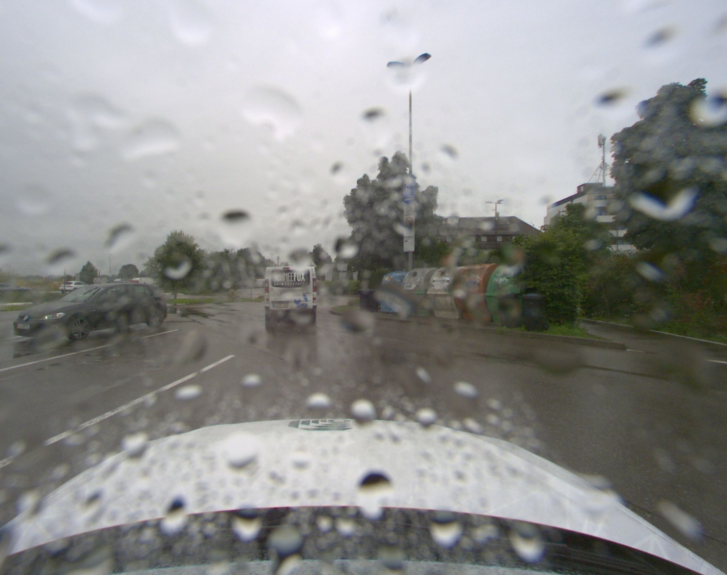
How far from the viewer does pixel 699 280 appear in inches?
476

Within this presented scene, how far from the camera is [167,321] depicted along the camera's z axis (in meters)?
11.9

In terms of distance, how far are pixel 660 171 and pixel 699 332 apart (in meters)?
4.27

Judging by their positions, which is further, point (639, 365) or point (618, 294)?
point (618, 294)

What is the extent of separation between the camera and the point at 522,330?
9.90 metres

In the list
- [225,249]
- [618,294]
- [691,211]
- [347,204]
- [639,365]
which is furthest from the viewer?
[225,249]

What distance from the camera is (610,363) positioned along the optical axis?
6.98 metres

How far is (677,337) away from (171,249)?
94.4 ft

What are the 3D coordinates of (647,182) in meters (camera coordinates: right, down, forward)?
(7.73, -2.89, 11.57)

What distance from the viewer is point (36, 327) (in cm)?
857

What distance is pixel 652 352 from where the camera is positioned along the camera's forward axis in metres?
7.88

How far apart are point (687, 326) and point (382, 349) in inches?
376

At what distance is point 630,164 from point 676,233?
2.34 meters

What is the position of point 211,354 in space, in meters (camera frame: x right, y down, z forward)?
(-3.12, 1.35, 7.43)

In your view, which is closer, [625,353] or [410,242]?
[625,353]

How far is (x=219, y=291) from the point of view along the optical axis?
2129 inches

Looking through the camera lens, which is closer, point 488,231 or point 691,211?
point 691,211

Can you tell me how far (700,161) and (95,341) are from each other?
16.4 meters

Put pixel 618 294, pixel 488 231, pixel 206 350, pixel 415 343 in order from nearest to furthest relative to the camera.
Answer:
pixel 206 350 → pixel 415 343 → pixel 618 294 → pixel 488 231

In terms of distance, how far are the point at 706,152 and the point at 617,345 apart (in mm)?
6444

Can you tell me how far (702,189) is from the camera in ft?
35.4

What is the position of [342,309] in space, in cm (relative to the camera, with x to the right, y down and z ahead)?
(-101, 96, 1672)

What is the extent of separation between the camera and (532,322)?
978 centimetres
